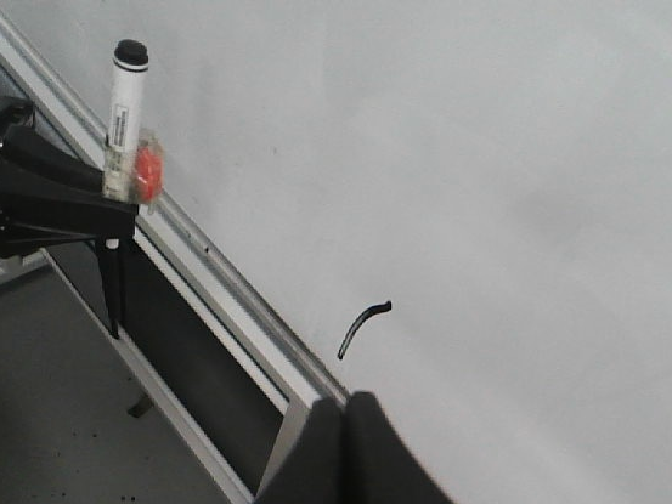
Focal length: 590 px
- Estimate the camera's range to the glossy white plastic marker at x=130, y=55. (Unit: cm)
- 26.8 cm
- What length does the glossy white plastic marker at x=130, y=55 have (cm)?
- 8.3 cm
